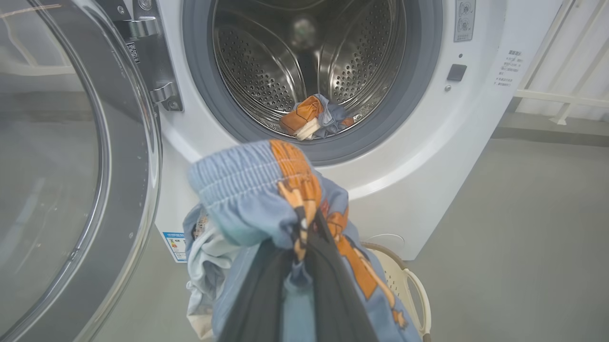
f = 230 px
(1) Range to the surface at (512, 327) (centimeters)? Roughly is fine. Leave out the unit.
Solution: 45
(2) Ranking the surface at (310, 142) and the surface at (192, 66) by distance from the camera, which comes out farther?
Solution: surface at (310, 142)
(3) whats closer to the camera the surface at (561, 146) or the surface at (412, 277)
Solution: surface at (412, 277)
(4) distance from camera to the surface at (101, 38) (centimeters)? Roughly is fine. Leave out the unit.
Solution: 18
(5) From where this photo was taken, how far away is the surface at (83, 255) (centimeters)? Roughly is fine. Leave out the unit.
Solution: 18
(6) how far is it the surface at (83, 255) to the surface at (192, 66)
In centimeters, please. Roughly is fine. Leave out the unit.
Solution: 23
